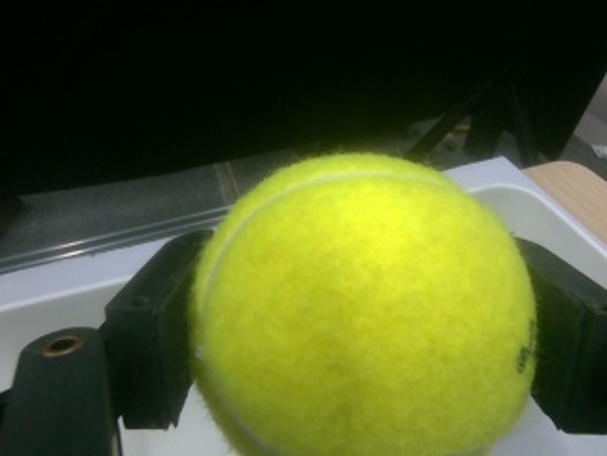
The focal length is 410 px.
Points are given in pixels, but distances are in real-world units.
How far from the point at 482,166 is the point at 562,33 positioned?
0.961 metres

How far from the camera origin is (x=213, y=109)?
982 mm

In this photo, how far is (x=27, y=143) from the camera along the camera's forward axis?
953mm

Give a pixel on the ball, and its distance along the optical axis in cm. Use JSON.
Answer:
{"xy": [365, 308], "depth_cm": 6.8}

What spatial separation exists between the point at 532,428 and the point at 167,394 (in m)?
0.229

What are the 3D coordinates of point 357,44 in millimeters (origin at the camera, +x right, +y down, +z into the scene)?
(124, -419, 939)

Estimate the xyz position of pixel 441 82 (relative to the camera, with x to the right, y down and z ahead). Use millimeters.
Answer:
(386, -407, 1145)

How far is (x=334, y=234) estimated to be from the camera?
0.230ft

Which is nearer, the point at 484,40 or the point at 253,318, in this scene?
the point at 253,318

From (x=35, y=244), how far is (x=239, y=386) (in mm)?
1371

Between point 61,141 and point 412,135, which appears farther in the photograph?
point 412,135

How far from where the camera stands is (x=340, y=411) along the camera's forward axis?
6.9 centimetres

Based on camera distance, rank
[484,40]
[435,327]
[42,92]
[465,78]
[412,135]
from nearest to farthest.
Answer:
[435,327] < [42,92] < [484,40] < [465,78] < [412,135]

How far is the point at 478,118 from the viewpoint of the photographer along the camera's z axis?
135.9 centimetres

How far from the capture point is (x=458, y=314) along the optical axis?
68mm

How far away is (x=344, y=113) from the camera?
3.600ft

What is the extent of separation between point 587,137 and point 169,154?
5.230ft

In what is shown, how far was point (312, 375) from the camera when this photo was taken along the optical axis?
69 mm
